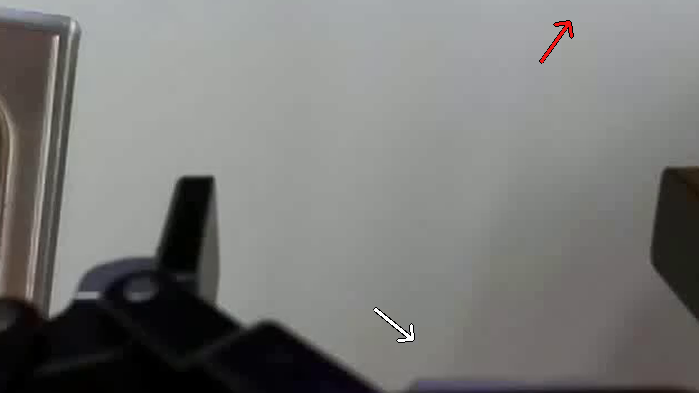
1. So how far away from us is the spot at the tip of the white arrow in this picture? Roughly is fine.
~59 cm
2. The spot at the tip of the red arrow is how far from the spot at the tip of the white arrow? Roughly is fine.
~24 cm
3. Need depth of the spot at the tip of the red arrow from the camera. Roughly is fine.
~51 cm
